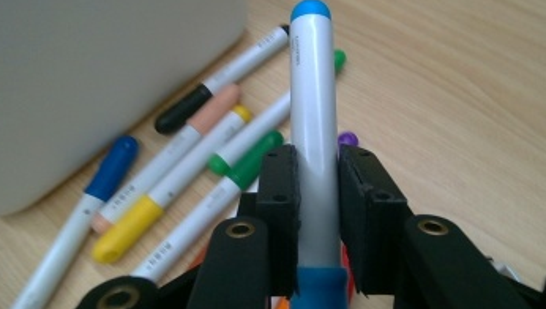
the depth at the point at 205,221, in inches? 8.4
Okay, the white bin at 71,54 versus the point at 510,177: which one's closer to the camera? white bin at 71,54
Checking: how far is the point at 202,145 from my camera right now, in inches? 9.2
